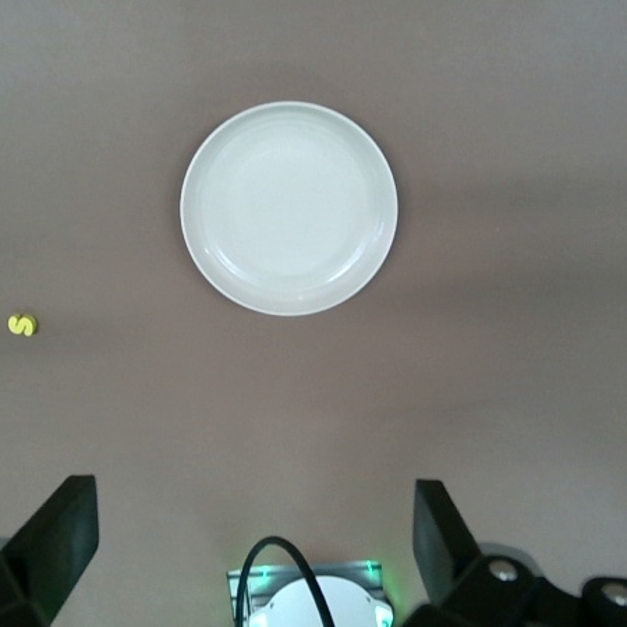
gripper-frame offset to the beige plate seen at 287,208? 0.6 cm right, 10.0 cm up, 36.1 cm forward.
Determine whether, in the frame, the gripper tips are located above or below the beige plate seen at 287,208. Below.
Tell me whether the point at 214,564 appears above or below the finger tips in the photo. Below.
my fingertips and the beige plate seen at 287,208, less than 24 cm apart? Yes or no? No.
